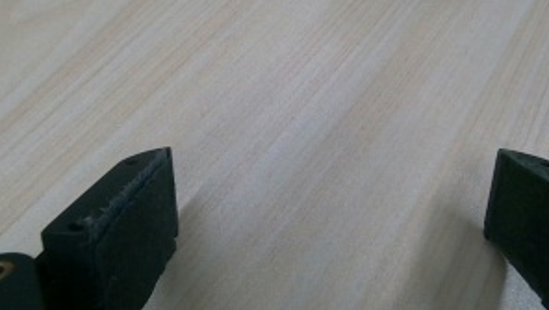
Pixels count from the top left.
Checking the spot at (260, 232) against the spot at (436, 41), the farther from the camera turns out to be the spot at (436, 41).
Between the spot at (360, 171) and the spot at (533, 225), the nearer to the camera turns out to be the spot at (533, 225).
In this image, the depth of the spot at (449, 45) is roughly 12.9 centimeters.
